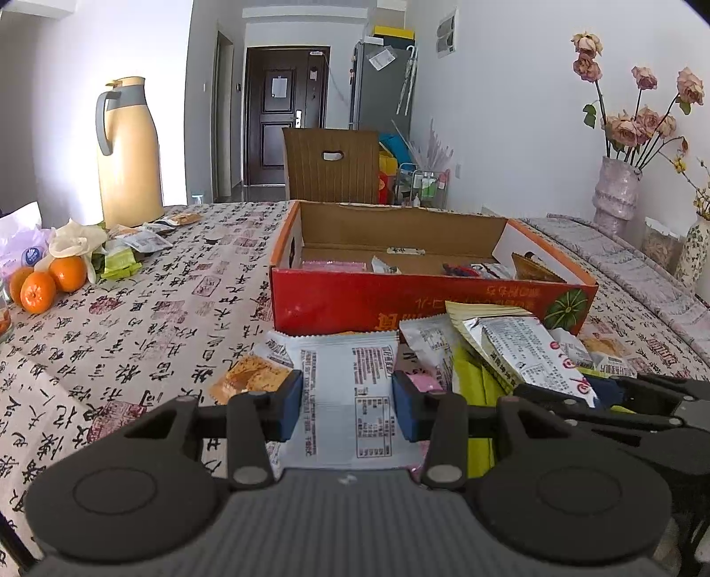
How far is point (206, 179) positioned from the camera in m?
2.991

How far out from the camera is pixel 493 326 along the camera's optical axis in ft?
0.762

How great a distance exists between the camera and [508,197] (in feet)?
4.538

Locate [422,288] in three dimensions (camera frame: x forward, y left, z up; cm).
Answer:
(26.3, -5.9, 0.7)

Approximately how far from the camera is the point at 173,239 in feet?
1.640

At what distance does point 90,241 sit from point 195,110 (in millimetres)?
2761

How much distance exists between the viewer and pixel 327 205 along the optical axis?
45.0 cm

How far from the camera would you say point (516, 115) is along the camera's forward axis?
1.223m

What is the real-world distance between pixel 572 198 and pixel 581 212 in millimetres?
71

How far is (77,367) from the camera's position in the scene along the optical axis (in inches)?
8.62

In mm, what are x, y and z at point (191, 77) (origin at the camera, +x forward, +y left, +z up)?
(2134, 1343, 1869)

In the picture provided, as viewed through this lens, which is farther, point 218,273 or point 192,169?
point 192,169

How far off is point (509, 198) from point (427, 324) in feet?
4.612

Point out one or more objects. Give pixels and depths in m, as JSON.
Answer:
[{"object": "white packet", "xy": [349, 391], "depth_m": 0.142}, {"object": "patterned tablecloth", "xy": [147, 337], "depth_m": 0.271}, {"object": "tan thermos jug", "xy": [129, 147], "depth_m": 0.481}]

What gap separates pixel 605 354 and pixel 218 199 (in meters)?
3.821

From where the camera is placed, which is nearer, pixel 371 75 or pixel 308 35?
pixel 371 75

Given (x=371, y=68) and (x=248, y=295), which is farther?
(x=371, y=68)

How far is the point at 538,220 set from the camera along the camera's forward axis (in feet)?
2.533
